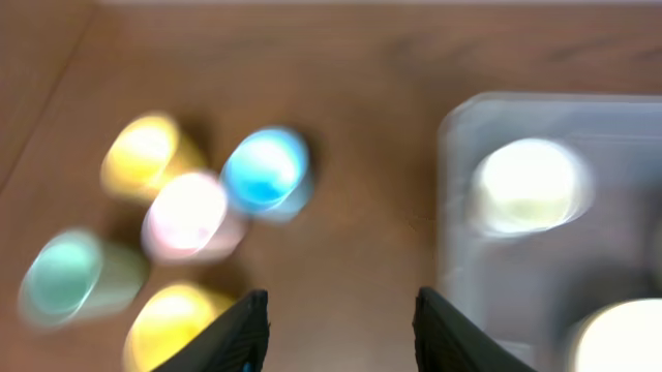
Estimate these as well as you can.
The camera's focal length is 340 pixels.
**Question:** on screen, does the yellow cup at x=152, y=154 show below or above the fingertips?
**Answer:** Above

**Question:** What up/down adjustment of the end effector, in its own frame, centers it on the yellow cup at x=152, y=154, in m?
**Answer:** Down: 0.065 metres

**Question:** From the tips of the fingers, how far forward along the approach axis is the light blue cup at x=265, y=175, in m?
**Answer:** 0.270 metres

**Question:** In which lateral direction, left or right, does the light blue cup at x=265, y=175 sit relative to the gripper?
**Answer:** Left

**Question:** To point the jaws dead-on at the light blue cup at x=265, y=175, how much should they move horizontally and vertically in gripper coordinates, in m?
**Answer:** Left: 0.075 metres and down: 0.080 metres

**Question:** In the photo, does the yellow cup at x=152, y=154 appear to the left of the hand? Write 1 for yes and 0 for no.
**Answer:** 1

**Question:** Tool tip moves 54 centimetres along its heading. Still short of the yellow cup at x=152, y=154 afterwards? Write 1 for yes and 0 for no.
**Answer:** 0

